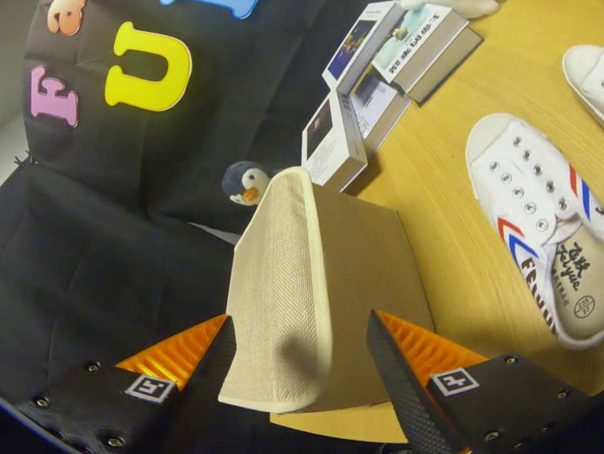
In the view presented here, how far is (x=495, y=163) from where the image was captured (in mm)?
186

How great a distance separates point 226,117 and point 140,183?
0.520m

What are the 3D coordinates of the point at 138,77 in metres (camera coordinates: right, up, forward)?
(-0.526, 0.536, 0.639)

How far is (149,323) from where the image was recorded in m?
0.794

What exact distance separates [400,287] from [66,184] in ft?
4.374

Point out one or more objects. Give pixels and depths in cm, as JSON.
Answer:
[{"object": "small penguin plush", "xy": [245, 183], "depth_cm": 56.7}, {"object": "wooden table", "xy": [449, 149], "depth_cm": 30.3}, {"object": "black cloth wall", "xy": [90, 259], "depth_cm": 78.8}]

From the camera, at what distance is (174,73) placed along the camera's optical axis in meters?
0.652

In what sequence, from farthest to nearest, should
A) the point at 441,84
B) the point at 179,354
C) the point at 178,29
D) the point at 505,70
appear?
1. the point at 178,29
2. the point at 441,84
3. the point at 505,70
4. the point at 179,354

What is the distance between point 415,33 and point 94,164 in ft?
3.995

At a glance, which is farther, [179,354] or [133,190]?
[133,190]

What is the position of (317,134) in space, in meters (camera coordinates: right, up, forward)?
(0.033, 0.228, 0.564)

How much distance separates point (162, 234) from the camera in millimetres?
1049

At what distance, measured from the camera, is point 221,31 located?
558mm

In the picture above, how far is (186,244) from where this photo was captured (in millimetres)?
1088

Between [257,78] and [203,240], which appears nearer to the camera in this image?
[257,78]

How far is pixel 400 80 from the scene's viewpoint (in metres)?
0.323

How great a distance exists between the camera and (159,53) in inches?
23.00

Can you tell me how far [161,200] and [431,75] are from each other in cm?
112.9
